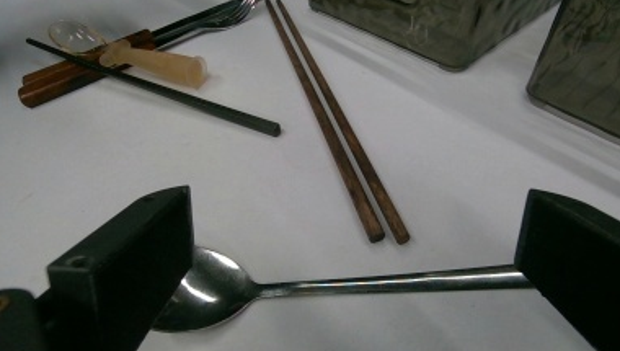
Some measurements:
Prompt: How far is the point at (309, 319) from me, looking through this camera, in meters? Digits only.
Response: 0.133

Prompt: Of the point at (70, 74) and the slim steel spoon at pixel (299, 289), which lies nearer to the camera?
Response: slim steel spoon at pixel (299, 289)

Prompt: Estimate the true distance between the slim steel spoon at pixel (299, 289) and the point at (560, 306). Measure in meters. Digits only.
Response: 0.088

Prompt: Identify the one closer to the camera: the point at (348, 123) or the point at (475, 345).
Response: point at (475, 345)

Prompt: Tell me the distance between the camera and the point at (560, 306). Measure in meters. Digits only.
Response: 0.079

Prompt: Looking at this photo, what's the depth of the point at (22, 191), in meters? Digits only.
Response: 0.202

Prompt: Roughly how far is the point at (129, 188) from the point at (70, 74) in the actual scene, in meters? Digits only.
Response: 0.130

Prompt: What depth would a depth sensor at the camera report for the point at (129, 188), in meters? Digits only.
Response: 0.192

